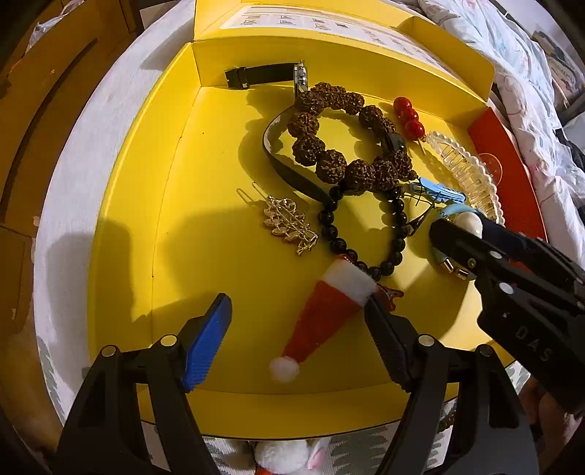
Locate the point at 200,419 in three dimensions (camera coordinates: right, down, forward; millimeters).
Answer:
(-42, 81, 70)

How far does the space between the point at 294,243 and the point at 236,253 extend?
35mm

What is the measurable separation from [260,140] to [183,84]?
8.5 cm

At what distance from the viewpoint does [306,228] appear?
0.444ft

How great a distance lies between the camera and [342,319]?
4.28 inches

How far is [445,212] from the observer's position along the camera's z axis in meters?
0.140

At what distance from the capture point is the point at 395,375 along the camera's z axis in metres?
0.066

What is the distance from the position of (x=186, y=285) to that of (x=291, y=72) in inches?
7.44

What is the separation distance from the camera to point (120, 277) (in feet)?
0.291

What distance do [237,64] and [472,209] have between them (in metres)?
0.233

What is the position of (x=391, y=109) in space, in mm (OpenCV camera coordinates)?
(99, -130, 186)

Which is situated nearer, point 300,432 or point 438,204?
point 300,432

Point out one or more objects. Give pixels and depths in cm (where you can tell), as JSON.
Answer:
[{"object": "open yellow box", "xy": [227, 154], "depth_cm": 15.1}, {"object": "black bead string", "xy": [366, 234]}, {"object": "watch", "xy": [271, 75], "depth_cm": 16.2}, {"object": "gold leaf clip", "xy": [289, 225], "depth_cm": 13.5}]

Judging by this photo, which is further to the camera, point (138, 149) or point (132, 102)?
point (132, 102)

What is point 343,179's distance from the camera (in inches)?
5.32

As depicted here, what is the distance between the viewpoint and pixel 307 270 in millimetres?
133

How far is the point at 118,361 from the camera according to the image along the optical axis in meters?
0.057

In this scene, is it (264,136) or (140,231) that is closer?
(140,231)
